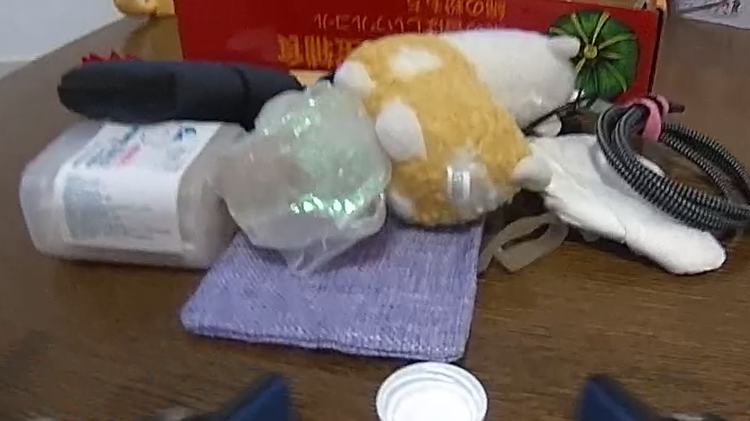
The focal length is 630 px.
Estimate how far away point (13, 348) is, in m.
0.190
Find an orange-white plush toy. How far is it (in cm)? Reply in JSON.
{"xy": [437, 127], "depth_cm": 21.9}
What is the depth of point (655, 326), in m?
0.207
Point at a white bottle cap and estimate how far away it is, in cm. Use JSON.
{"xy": [432, 409], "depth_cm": 16.7}
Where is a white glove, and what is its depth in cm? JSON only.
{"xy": [621, 202], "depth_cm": 24.4}
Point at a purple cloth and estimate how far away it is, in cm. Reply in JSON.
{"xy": [345, 293], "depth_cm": 21.3}
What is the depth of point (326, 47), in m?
0.382
